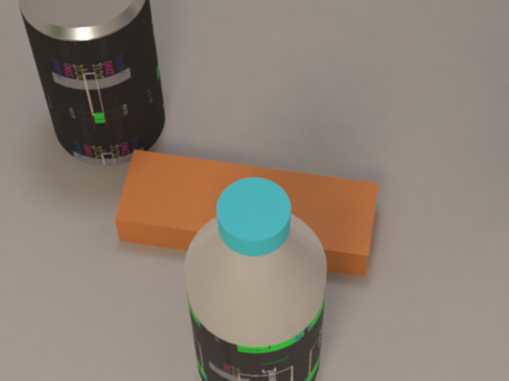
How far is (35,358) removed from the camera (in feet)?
1.990

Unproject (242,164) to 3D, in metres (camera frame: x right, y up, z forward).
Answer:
(-0.007, 0.014, 0.641)

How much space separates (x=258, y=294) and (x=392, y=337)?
0.152 m

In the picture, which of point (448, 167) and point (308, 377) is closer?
point (308, 377)

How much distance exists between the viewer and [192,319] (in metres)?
0.524

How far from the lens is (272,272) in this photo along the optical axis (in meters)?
0.477

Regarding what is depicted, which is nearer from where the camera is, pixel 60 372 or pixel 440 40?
pixel 60 372

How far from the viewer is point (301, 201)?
62.8 cm

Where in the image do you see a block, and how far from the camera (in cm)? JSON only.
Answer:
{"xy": [196, 185], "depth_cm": 63.5}

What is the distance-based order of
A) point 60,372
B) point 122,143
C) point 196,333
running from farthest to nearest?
point 122,143 → point 60,372 → point 196,333

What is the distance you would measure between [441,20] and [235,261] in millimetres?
312

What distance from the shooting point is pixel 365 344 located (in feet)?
1.995

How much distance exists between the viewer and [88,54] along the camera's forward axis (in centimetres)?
57.9

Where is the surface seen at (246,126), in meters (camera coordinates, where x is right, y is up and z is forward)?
(-0.005, 0.038, 0.684)

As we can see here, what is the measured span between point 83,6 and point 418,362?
252mm

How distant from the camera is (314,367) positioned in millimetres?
563

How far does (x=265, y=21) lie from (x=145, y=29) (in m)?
0.147

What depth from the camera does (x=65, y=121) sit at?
0.637 meters
